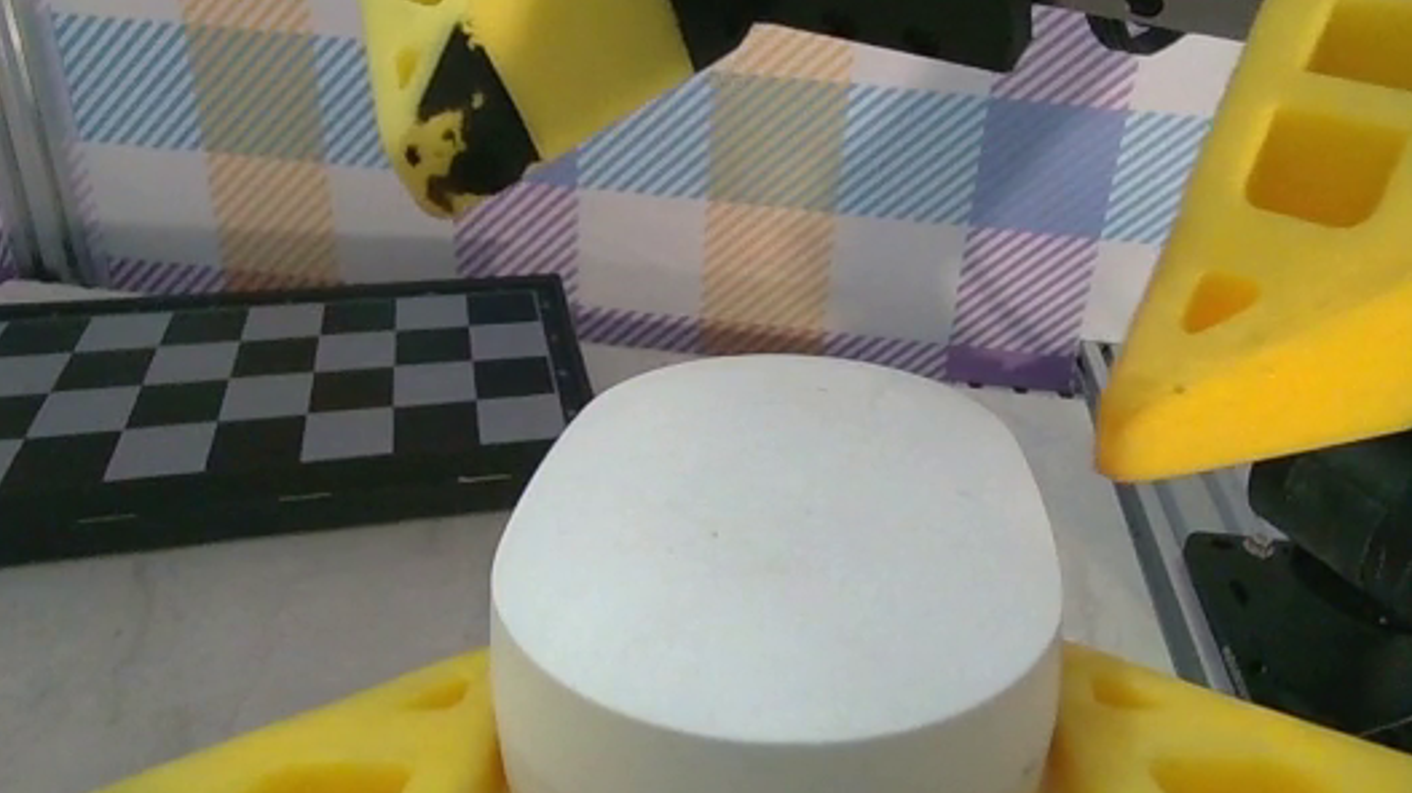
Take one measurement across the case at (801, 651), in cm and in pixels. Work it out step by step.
Actual size ~ 3.5 cm
Edges: (491, 651), (1059, 651)
Apparent size = 1059 - 491 = 568 px
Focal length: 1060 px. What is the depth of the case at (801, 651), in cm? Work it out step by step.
Depth = focal length * actual size / apparent size = 1060 * 3.5 / 568 = 6.5 cm
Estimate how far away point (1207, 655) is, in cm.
46.0
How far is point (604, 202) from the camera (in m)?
0.715
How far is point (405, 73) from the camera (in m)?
0.138
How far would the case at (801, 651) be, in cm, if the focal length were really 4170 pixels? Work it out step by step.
Depth = focal length * actual size / apparent size = 4170 * 3.5 / 568 = 25.7 cm
